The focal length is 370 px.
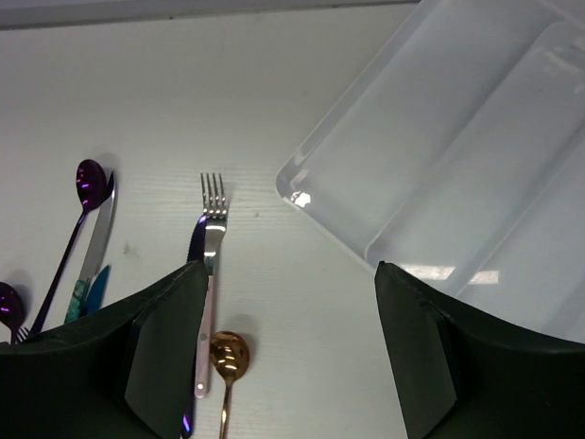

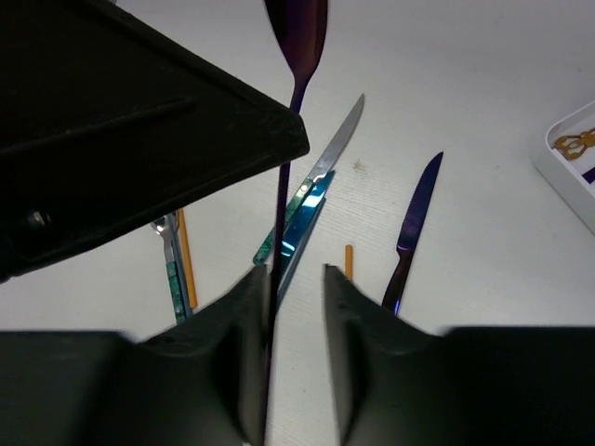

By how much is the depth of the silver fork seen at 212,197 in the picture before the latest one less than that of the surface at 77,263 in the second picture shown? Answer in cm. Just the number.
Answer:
11.7
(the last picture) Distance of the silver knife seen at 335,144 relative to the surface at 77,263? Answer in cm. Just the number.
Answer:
37.6
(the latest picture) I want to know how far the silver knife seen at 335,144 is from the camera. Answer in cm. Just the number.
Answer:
42.3
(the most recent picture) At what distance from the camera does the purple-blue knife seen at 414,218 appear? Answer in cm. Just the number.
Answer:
37.9
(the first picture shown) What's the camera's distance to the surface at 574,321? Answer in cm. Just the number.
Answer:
31.1
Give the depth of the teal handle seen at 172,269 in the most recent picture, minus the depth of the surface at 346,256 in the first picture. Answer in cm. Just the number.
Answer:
8.7
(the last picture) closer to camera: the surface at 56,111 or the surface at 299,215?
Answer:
surface at 56,111
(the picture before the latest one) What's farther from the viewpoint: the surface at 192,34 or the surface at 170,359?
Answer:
surface at 192,34
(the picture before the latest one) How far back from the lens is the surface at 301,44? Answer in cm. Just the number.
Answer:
37.8
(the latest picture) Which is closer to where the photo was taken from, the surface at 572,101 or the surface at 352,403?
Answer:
surface at 352,403
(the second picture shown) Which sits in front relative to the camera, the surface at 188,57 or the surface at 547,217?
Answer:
surface at 188,57
